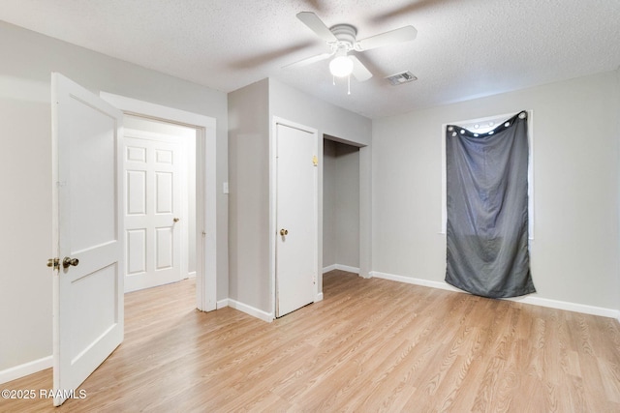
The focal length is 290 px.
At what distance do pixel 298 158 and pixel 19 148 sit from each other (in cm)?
231

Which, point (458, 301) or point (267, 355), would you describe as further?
point (458, 301)

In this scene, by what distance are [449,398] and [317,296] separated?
1914mm

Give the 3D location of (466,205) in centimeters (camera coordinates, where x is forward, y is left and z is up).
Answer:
(378, -202, 1)

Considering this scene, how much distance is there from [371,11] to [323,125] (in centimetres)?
176

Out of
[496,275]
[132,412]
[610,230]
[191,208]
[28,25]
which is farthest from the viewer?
[191,208]

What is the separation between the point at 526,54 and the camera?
2.55 metres

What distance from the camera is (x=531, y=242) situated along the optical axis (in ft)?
11.1

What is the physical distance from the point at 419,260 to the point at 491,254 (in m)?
0.92

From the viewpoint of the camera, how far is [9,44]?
6.72 ft

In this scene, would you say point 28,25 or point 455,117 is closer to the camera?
point 28,25

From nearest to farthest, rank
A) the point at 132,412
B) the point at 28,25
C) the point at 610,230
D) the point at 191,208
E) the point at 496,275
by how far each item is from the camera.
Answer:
the point at 132,412 → the point at 28,25 → the point at 610,230 → the point at 496,275 → the point at 191,208

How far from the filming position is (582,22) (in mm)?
2074

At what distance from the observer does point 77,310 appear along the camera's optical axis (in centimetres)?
197

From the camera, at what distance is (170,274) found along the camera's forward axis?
4.37 metres

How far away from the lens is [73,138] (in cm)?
193

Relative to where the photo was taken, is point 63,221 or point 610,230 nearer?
point 63,221

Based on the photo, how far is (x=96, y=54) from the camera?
2453 mm

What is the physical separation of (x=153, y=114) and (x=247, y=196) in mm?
1189

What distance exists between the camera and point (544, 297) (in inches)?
131

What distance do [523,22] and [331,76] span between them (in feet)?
5.19

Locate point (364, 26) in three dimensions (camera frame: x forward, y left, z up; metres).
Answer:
(2.13, -0.40, 1.31)

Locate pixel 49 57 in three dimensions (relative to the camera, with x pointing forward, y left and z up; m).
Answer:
(2.22, 1.97, 1.13)
